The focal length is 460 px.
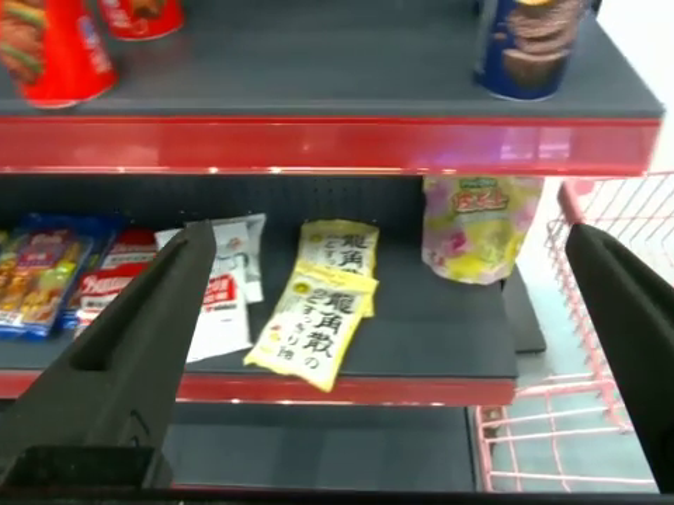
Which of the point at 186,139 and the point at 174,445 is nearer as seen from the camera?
the point at 186,139

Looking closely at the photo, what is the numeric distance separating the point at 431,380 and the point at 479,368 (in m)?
0.07

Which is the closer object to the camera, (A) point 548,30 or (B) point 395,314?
(A) point 548,30

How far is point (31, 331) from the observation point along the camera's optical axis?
693 mm

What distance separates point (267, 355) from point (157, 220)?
363mm

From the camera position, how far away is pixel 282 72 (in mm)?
367

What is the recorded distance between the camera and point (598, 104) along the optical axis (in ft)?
1.04

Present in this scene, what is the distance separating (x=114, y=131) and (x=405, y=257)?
52.1cm

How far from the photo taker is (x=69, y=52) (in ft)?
1.06

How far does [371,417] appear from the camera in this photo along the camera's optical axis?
3.248ft

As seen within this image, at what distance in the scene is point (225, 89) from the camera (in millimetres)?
350

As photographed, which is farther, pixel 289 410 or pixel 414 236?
pixel 289 410

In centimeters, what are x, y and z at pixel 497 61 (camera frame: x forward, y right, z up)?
(31.0, 11.0, 13.0)

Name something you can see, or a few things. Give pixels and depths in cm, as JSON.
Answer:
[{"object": "yellow-green bag", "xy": [480, 223], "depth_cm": 68.0}, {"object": "yellow packet", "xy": [326, 303], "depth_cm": 69.4}]

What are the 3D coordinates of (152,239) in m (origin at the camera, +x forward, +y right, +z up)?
(0.813, -0.316, 0.022)

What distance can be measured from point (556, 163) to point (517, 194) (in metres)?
0.34

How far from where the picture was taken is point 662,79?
226.4 centimetres

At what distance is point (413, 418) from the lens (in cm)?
98.4
